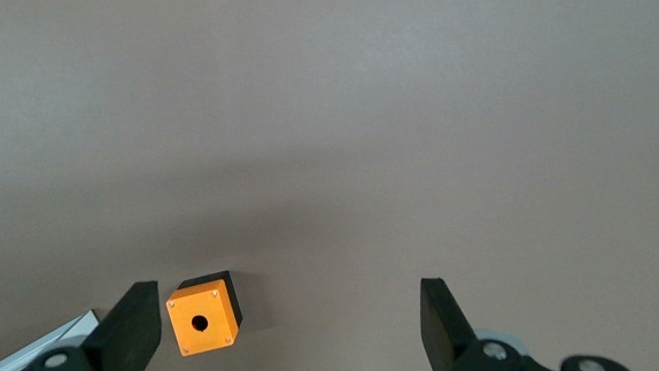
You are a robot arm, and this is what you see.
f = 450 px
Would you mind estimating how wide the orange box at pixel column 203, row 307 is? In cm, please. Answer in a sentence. A grasp on the orange box at pixel column 203, row 307 requires a jaw opening of about 8.6cm.
